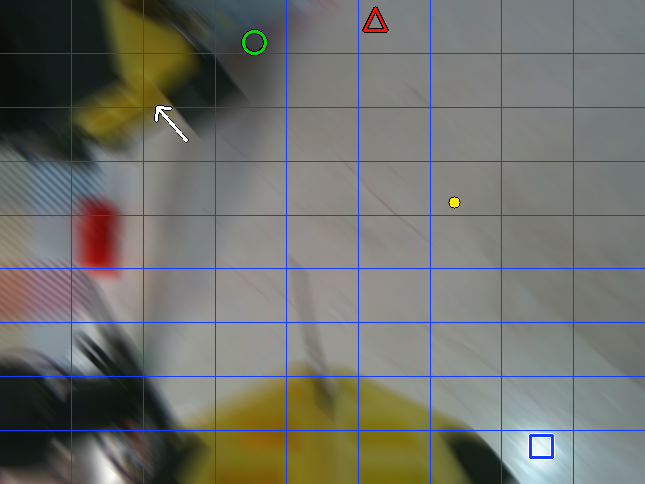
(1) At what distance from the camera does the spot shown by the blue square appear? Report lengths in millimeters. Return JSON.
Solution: {"result_mm": 110}
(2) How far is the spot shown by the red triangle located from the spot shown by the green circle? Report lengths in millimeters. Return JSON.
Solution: {"result_mm": 88}
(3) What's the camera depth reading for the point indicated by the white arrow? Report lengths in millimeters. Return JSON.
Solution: {"result_mm": 210}
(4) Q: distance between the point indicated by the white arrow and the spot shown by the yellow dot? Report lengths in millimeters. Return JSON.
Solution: {"result_mm": 163}
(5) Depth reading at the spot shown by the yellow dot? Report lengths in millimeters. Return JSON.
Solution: {"result_mm": 131}
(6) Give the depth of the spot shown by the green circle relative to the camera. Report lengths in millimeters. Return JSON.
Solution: {"result_mm": 220}
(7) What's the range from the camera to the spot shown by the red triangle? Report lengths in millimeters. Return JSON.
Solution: {"result_mm": 158}
